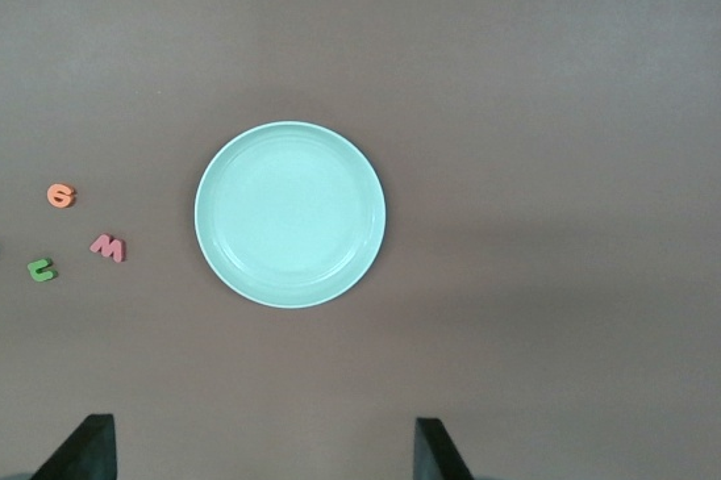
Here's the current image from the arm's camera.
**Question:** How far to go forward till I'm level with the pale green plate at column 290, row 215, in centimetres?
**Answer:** 39.6 cm.

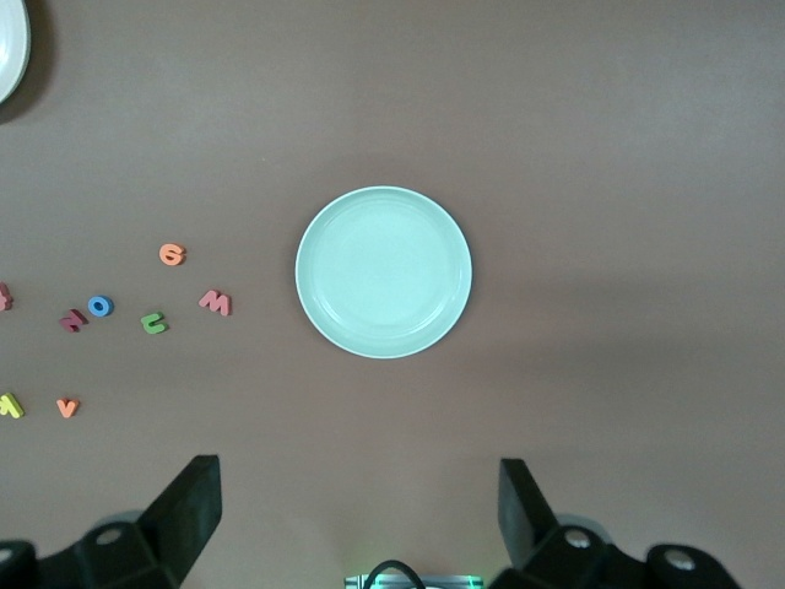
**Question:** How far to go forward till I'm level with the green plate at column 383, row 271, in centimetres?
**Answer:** 40.1 cm.

